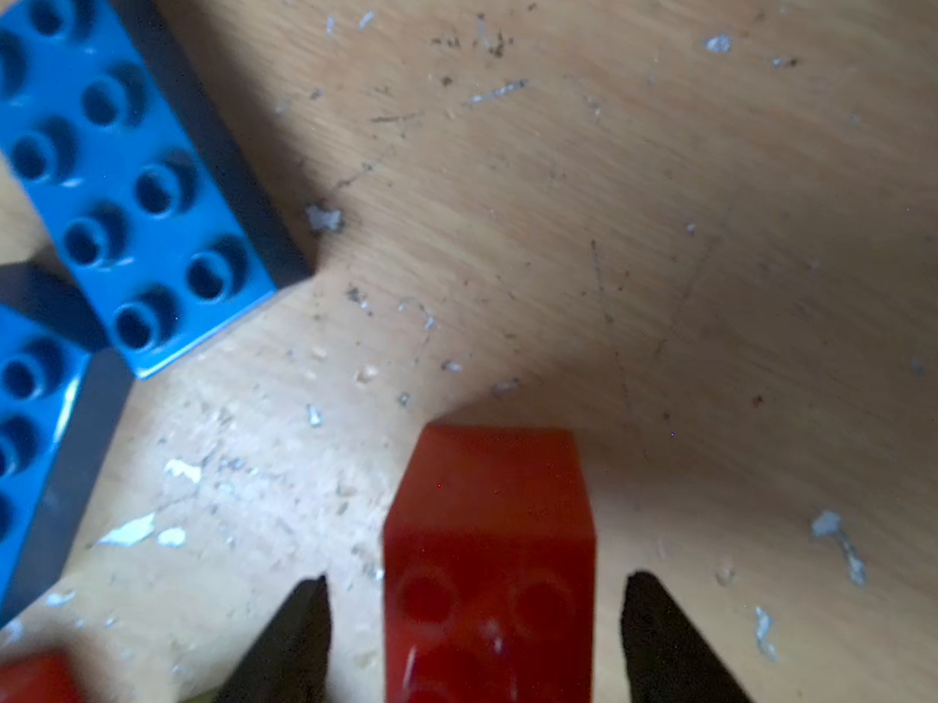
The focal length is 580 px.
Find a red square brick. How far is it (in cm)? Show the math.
Pixel: (487, 571)
Edge pixels: (383, 582), (595, 589)
Size in pixels = √((595 − 383)² + (589 − 582)²) = 212 px
True size ≈ 3.0 cm
Depth = focal length × true size ÷ size in pixels = 580 × 3.0 ÷ 212 = 8.2 cm
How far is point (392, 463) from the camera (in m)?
0.123
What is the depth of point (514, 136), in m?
0.112
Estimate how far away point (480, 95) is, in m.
0.112
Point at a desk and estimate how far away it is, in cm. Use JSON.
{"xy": [875, 125], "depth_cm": 10.6}
